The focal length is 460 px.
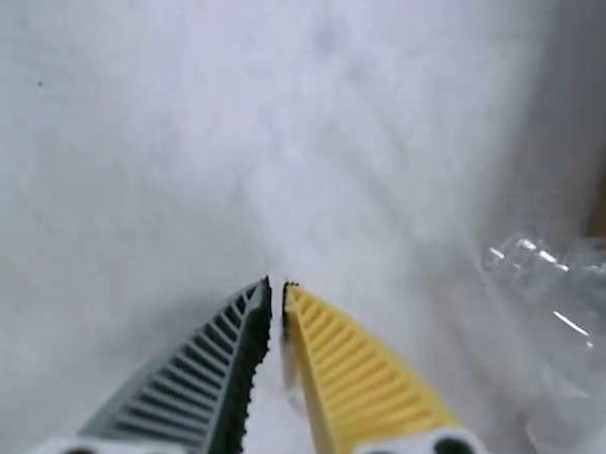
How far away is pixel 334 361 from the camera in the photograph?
0.102 meters

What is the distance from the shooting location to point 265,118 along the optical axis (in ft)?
0.491

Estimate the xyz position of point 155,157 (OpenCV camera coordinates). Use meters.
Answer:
(-0.047, -0.022, 0.148)

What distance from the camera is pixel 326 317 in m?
0.116

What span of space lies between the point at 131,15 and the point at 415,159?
4.09 inches

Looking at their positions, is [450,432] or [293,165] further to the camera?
[293,165]

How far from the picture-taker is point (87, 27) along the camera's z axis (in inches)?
5.98

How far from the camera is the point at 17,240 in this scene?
145 millimetres

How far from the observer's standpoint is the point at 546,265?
5.80 inches

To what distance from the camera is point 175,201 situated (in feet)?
0.482

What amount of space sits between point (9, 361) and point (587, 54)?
20.9cm

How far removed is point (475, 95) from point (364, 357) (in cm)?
9.7

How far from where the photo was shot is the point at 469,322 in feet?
0.477

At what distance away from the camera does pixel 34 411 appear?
14.1cm

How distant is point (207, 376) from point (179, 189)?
0.071 meters

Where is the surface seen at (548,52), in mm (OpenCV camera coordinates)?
(82, -58, 153)

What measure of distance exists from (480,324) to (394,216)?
43 mm

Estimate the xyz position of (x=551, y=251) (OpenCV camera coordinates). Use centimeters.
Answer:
(8.0, 0.8, 14.8)

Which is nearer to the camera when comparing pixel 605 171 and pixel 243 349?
pixel 243 349

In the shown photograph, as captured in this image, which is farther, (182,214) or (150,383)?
(182,214)

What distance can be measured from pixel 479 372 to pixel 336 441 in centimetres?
7.9
